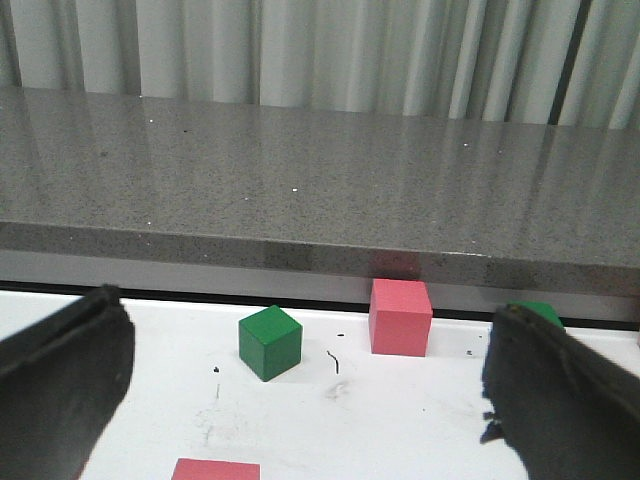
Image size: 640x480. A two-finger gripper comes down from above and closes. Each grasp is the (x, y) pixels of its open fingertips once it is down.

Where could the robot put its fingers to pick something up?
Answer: [[231, 338], [309, 341]]

